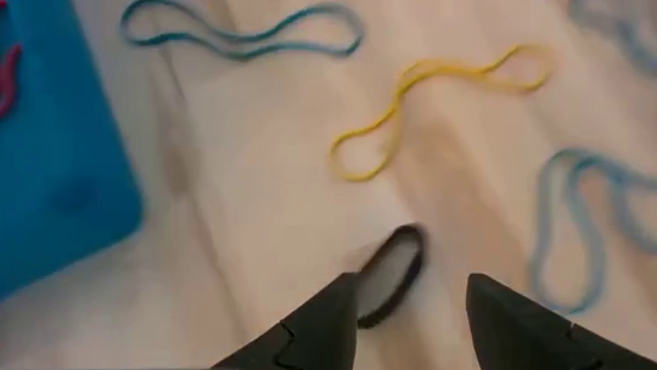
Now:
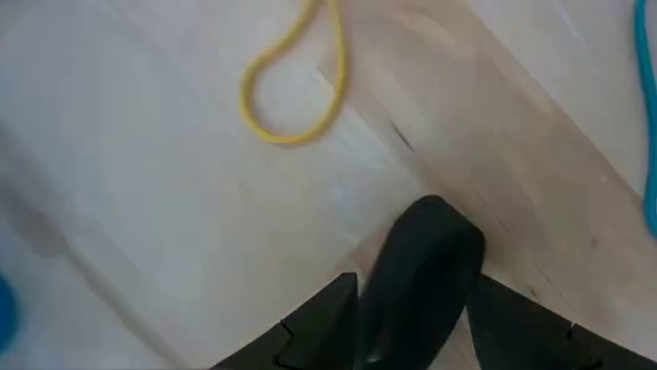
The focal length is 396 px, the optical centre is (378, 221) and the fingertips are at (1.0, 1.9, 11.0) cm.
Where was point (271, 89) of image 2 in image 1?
[349, 150]
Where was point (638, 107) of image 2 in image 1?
[536, 217]
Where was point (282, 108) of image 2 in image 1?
[351, 161]
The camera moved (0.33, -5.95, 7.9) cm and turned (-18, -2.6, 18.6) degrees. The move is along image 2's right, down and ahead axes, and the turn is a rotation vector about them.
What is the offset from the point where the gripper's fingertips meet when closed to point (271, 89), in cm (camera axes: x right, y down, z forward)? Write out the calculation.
Match in image 1: (349, 150)
Lens distortion: small
Without the rotation = (349, 150) rotated by (18, 2.6, -18.6) degrees = (320, 24)
Parallax in y = 24 - 89 = -65 px
Pixels from centre = 24 - 221 = -197 px
Depth = (focal length * move down - pixels from centre * move ahead) / parallax = (396 * (-5.95) - (-197) * 7.9) / (-65) = (-2356.2 - (-1556.3)) / (-65) = -799.9 / (-65) = 12.3 cm
Right of the camera = (x - centre x) * depth / focal length = (271 - 378) * 12.3 / 396 = -3.3 cm
Down from the camera = (y - centre y) * depth / focal length = (89 - 221) * 12.3 / 396 = -4.1 cm
Offset = (right, down, depth) - fingertips = (-3.3, -4.1, 12.3) - (1.0, 1.9, 11.0) = (-4.3, -6.0, 1.3) cm
Between the fingers? no
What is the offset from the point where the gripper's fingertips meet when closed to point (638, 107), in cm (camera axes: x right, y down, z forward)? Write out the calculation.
Match in image 1: (536, 217)
Lens distortion: small
Without the rotation = (536, 217) rotated by (18, 2.6, -18.6) degrees = (538, 29)
Parallax in x = 538 - 638 = -100 px
Pixels from centre = 538 - 378 = 160 px
Depth = (focal length * move right - pixels from centre * move ahead) / parallax = (396 * 0.33 - 160 * 7.9) / (-100) = (130.68 - 1264) / (-100) = -1133.32 / (-100) = 11.3 cm
Right of the camera = (x - centre x) * depth / focal length = (638 - 378) * 11.3 / 396 = 7.4 cm
Down from the camera = (y - centre y) * depth / focal length = (107 - 221) * 11.3 / 396 = -3.3 cm
Offset = (right, down, depth) - fingertips = (7.4, -3.3, 11.3) - (1.0, 1.9, 11.0) = (6.4, -5.2, 0.3) cm
Between the fingers? no
